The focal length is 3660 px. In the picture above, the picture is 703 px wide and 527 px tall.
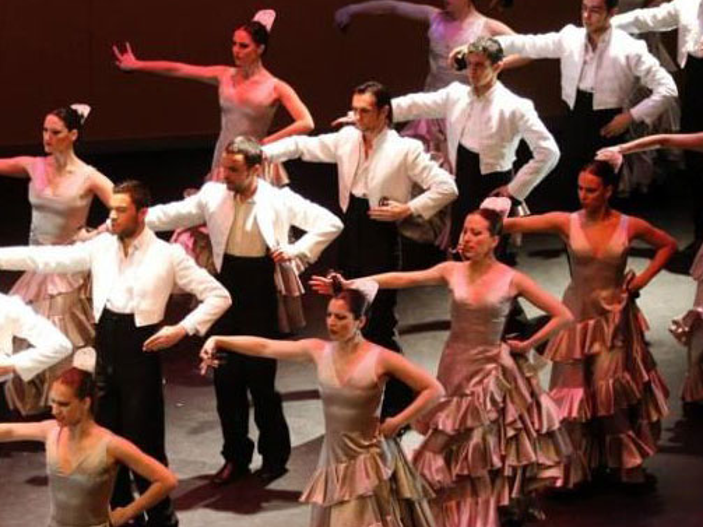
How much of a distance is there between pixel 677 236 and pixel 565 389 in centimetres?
542

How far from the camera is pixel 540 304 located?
1259 centimetres

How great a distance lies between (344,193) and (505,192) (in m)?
0.79

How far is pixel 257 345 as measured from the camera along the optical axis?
11473mm

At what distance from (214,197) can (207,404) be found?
5.91 feet

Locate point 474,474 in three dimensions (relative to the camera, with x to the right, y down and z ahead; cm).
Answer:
(42, 72, 1248)

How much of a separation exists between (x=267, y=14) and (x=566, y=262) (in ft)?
9.39

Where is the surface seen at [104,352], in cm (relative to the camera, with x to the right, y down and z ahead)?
(-88, 32, 1309)

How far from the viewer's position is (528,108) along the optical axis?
50.8 feet

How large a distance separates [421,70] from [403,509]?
12.5m

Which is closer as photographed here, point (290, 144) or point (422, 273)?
point (422, 273)

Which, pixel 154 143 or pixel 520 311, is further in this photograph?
pixel 154 143

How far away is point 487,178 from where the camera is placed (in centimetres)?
1594

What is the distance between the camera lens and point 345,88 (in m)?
23.8

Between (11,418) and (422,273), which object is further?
(11,418)

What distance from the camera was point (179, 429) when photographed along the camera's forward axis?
15.2 meters

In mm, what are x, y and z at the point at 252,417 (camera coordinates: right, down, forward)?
(-429, 664, 15828)

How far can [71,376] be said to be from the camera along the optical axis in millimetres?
10610

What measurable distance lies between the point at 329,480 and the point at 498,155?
446 cm

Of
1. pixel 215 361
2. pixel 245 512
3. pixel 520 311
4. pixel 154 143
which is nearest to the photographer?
pixel 215 361

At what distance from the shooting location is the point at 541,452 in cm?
1263

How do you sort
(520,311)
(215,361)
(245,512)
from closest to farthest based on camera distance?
1. (215,361)
2. (245,512)
3. (520,311)

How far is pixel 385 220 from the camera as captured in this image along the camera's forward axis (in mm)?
14747
